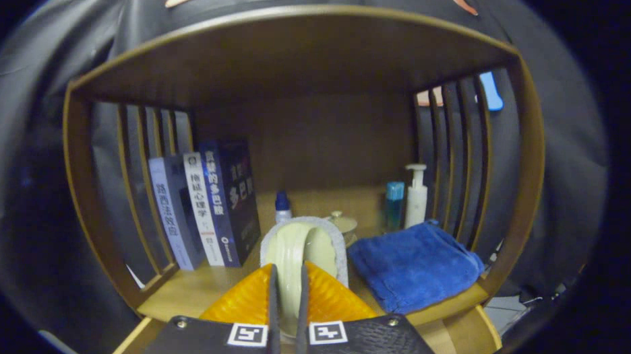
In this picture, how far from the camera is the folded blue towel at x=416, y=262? 0.28 m.
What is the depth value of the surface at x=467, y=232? 0.30 m.
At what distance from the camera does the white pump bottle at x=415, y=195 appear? 0.42 m.
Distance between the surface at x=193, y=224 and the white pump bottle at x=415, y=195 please 0.44 m.
